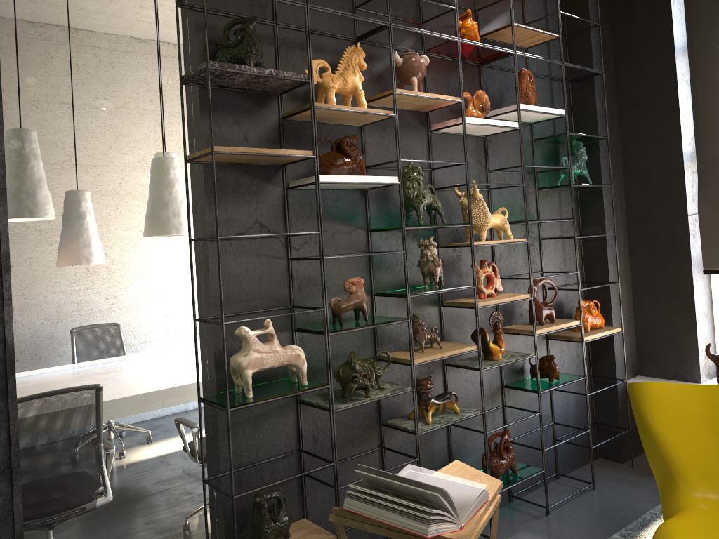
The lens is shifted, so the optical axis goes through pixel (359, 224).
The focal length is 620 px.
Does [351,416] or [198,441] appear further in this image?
[351,416]

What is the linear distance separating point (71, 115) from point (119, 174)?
286 millimetres

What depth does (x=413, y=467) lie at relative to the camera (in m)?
2.77

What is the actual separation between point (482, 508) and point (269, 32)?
2.30 meters

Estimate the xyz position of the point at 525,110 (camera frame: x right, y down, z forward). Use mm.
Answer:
(997, -685, 3729)

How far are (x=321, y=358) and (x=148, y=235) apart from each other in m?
1.02

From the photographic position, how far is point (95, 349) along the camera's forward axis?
2436 mm

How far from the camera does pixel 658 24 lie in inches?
171

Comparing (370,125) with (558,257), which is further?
(558,257)

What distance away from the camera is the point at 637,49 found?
446 cm

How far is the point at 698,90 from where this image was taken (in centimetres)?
415

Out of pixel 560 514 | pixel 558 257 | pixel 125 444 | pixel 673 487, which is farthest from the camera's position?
pixel 558 257

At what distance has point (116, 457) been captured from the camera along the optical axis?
2.46 m

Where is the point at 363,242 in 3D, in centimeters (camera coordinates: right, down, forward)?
(2, 9, 323)

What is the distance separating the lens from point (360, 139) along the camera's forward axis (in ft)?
10.7

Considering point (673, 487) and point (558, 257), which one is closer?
point (673, 487)

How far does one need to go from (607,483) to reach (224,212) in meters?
3.09

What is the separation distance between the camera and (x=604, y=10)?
4.56 m

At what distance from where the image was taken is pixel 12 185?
7.51ft

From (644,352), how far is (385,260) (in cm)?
237

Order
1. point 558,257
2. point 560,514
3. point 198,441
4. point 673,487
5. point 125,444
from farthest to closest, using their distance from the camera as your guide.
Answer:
point 558,257 → point 560,514 → point 673,487 → point 198,441 → point 125,444

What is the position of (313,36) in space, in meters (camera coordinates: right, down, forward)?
(-0.23, -0.94, 3.11)

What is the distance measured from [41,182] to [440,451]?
8.11 feet
